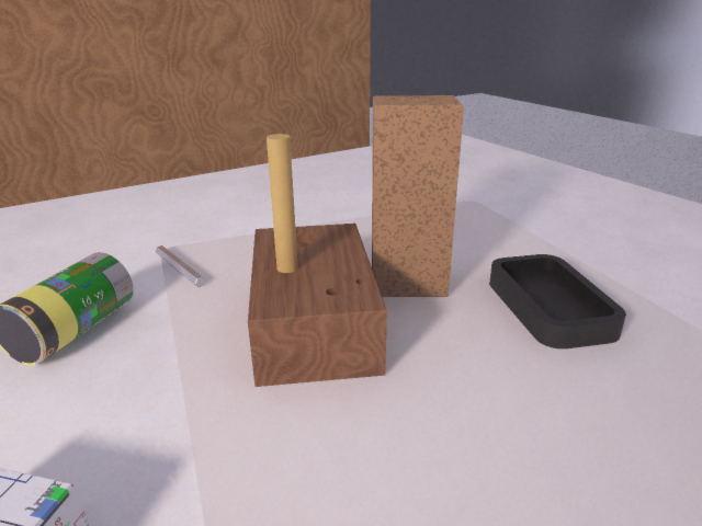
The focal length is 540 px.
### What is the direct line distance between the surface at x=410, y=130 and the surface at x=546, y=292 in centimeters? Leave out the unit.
12.2

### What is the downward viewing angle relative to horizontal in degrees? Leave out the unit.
27

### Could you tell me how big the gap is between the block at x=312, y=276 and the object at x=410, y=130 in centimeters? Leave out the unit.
0.6

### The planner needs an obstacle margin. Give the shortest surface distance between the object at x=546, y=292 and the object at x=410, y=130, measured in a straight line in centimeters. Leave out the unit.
2.7

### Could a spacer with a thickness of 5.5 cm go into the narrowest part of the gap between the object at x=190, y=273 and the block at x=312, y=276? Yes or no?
no

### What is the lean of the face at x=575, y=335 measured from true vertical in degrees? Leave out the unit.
0

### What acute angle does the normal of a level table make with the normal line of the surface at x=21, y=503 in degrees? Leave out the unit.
0

